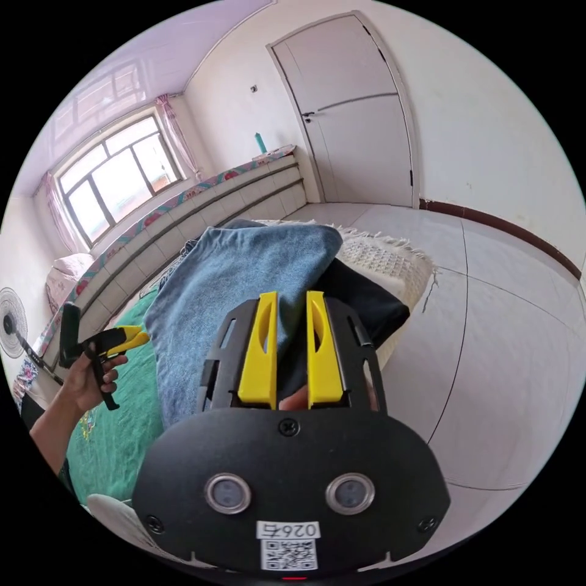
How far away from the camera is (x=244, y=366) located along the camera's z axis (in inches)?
2.75

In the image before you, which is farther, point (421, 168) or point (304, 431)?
point (421, 168)

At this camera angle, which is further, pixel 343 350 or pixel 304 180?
pixel 304 180

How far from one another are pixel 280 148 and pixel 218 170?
2492 mm

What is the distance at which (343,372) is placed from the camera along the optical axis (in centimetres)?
6.7

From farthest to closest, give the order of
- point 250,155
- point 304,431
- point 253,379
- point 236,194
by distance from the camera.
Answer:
1. point 250,155
2. point 236,194
3. point 253,379
4. point 304,431

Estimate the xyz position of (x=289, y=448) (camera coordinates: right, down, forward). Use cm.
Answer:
(-0.2, 4.5, 3.9)

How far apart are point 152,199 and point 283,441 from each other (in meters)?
5.154

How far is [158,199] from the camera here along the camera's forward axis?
119.93 inches

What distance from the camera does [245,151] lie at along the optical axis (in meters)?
2.722

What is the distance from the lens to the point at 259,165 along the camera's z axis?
204.1 centimetres

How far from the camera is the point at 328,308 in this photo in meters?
0.099

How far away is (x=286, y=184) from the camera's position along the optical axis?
2483 millimetres

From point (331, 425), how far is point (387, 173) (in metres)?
2.666

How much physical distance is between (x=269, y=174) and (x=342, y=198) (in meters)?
1.225

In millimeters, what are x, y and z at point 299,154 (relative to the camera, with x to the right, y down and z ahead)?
(68, -2370, 2304)

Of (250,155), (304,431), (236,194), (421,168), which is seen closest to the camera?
(304,431)

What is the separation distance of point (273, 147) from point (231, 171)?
1.303 metres

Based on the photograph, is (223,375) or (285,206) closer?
(223,375)

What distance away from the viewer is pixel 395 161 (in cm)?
153.2

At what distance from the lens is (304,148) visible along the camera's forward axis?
216.3cm

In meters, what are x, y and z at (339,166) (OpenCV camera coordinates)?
(0.657, -1.945, 2.105)

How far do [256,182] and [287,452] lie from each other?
9.005 ft
